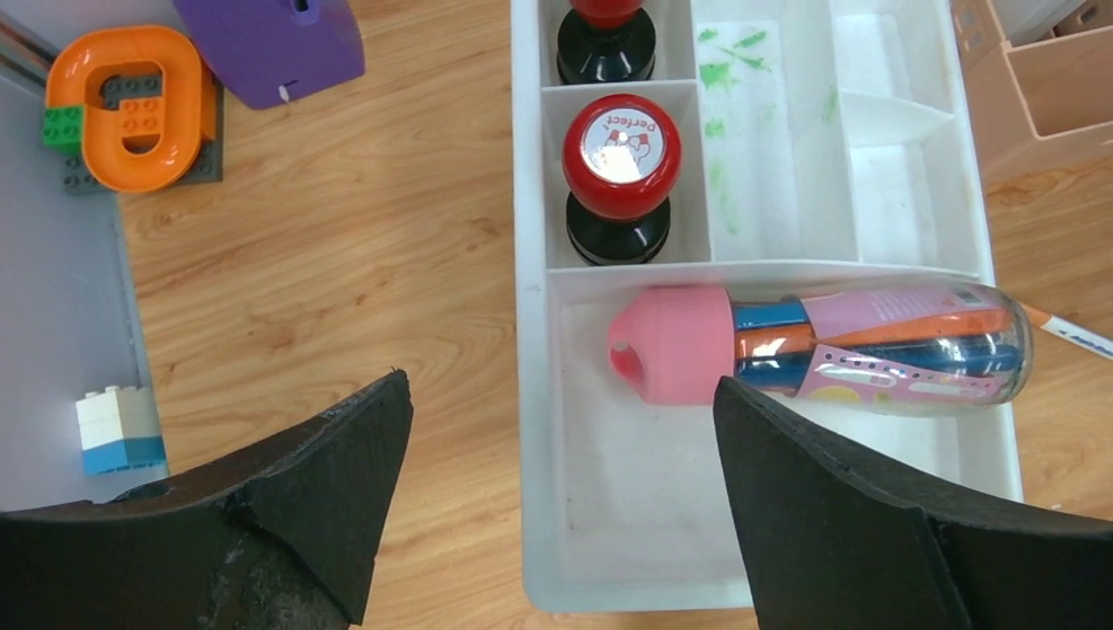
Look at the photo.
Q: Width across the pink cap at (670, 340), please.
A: 0.043 meters
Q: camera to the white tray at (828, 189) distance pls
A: 0.210 meters
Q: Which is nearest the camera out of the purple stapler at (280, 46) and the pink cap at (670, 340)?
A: The pink cap
